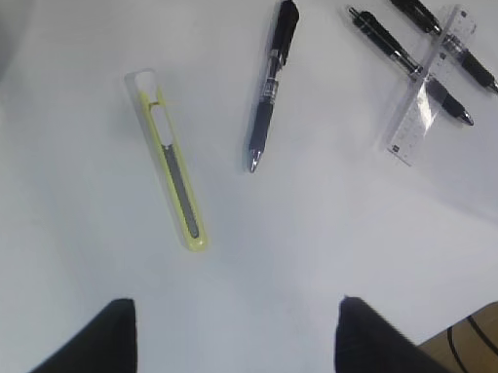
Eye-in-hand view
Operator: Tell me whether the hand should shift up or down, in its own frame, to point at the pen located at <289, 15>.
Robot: up
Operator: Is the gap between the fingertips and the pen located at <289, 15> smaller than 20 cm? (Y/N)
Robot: N
